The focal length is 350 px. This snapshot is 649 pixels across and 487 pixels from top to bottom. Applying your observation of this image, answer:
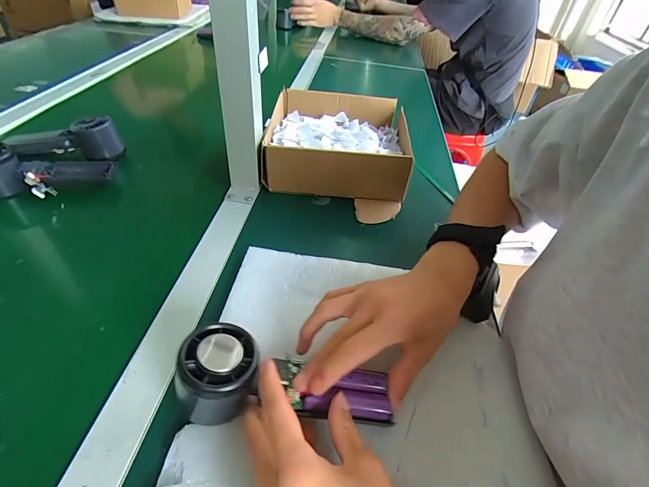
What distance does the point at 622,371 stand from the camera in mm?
222

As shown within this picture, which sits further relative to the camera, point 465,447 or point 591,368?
point 465,447

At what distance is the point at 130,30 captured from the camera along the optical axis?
1.08 meters

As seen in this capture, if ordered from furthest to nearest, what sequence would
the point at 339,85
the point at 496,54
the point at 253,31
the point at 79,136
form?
1. the point at 496,54
2. the point at 339,85
3. the point at 79,136
4. the point at 253,31

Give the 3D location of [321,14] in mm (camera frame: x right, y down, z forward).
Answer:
(-9, -806, 1232)

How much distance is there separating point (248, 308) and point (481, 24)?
4.174 feet

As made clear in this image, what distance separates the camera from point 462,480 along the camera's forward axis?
251 mm

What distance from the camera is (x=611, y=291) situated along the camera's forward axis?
23.3cm

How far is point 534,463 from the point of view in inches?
10.33

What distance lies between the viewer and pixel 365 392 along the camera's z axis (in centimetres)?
27.5

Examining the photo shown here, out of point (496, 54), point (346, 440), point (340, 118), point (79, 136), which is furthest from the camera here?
point (496, 54)

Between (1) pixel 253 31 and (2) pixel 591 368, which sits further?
(1) pixel 253 31

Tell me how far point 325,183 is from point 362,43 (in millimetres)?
944

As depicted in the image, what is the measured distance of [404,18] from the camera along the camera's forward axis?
1.17 m

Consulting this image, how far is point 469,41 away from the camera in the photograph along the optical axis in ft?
3.98

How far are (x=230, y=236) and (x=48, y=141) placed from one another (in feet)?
1.06

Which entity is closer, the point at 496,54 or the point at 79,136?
the point at 79,136

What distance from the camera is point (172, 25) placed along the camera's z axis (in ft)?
3.58

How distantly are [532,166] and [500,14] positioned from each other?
1.06 m

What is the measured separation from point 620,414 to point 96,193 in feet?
1.95

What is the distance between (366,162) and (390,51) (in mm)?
909

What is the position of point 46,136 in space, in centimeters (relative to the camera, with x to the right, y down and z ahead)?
(-40.8, -15.6, 51.4)

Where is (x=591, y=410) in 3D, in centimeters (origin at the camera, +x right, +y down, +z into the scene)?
(17.7, 11.1, 23.3)
